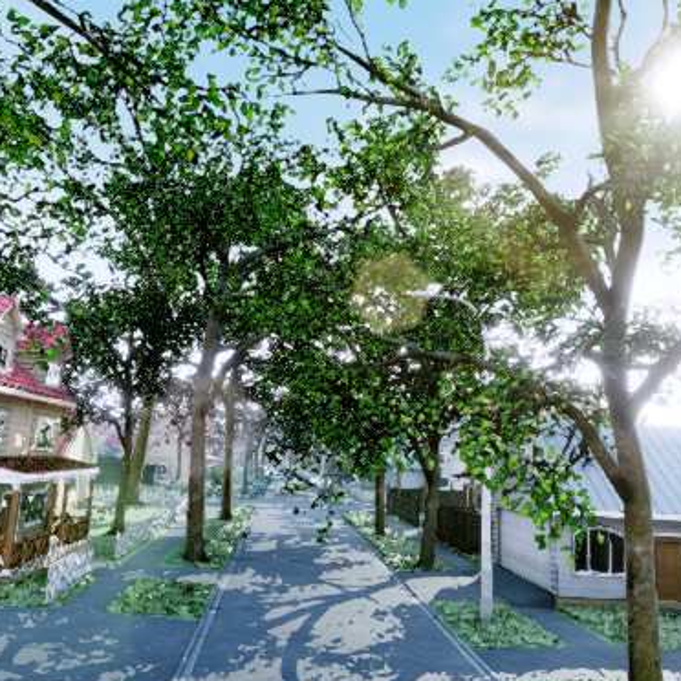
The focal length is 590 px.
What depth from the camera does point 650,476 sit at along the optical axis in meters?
21.9

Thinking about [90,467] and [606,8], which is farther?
[90,467]

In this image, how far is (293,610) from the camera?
17.9 metres

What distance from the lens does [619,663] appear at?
14.7 meters

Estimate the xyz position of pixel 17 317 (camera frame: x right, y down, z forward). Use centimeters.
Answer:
(-1176, -80, 2068)

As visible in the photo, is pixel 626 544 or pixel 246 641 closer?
pixel 626 544

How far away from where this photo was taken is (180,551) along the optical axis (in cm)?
2614

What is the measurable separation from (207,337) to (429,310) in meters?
9.80

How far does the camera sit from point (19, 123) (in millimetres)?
7647

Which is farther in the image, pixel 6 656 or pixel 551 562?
pixel 551 562

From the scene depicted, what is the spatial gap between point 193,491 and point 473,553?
1458cm

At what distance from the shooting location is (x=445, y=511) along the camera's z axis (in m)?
34.0

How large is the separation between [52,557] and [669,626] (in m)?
20.4

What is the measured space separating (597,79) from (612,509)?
52.2 feet

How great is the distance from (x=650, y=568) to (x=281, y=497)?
55609 millimetres

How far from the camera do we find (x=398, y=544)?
1272 inches

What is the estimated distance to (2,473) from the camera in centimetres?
1783

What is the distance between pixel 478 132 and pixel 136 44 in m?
28.1

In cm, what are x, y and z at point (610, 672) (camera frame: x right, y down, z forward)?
(628, 781, 1395)

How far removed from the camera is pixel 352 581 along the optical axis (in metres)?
22.7

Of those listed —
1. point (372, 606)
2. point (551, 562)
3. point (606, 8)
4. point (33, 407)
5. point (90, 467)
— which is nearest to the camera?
point (606, 8)

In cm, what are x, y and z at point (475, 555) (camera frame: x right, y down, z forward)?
(651, 1058, 2891)

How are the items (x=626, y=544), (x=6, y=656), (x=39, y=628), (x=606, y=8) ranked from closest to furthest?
(x=606, y=8) → (x=626, y=544) → (x=6, y=656) → (x=39, y=628)
